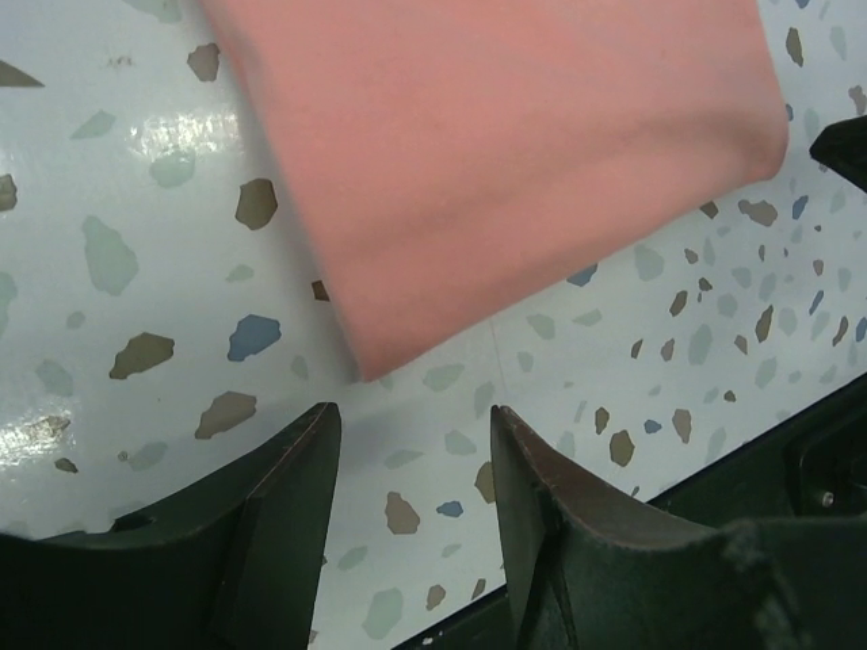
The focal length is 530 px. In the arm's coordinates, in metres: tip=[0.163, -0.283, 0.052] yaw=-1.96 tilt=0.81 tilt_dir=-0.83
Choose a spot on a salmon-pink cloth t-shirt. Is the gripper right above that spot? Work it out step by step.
Salmon-pink cloth t-shirt: pixel (474, 148)
Where the gripper would land: (365, 382)
Error right in the image ~ 0.029 m
Error up in the image ~ 0.079 m
Image right, in the arm's axes = (cos(yaw), sin(yaw)) = (cos(-1.96), sin(-1.96)) = (-0.379, -0.925)
Image up, in the arm's axes = (-sin(yaw), cos(yaw)) = (0.925, -0.379)
Move = error right * image right + error up * image up = 0.029 * (-0.379, -0.925) + 0.079 * (0.925, -0.379) = (0.062, -0.057) m
Target = tip + move = (0.163, -0.283) + (0.062, -0.057) = (0.225, -0.340) m
Length of the move = sqrt(0.062**2 + (-0.057)**2) = 0.084 m
Lined up (within 0.02 m)? 0.084 >= 0.02, so no
